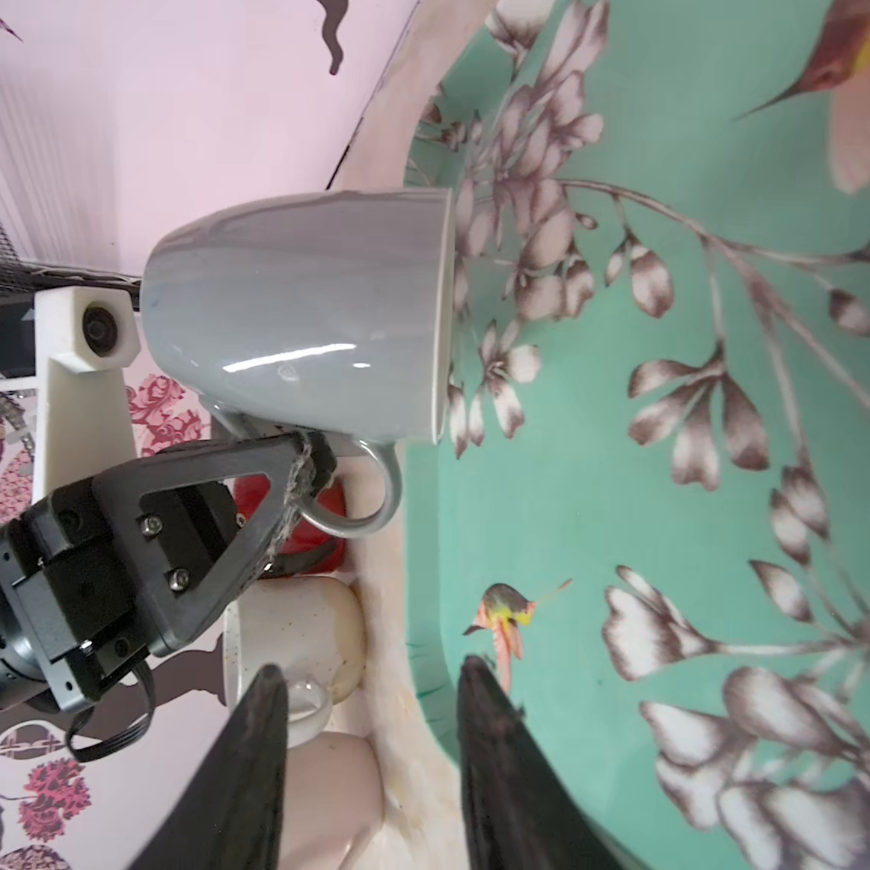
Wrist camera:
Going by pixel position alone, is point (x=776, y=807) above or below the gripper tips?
In the 2D image, point (x=776, y=807) is below the gripper tips.
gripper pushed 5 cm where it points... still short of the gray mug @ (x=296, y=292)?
yes
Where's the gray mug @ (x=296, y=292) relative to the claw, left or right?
Pretty sure it's left.
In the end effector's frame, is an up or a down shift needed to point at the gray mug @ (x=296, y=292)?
It's up in the gripper's frame.
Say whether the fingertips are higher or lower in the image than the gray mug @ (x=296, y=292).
In the image, the fingertips appear lower than the gray mug @ (x=296, y=292).
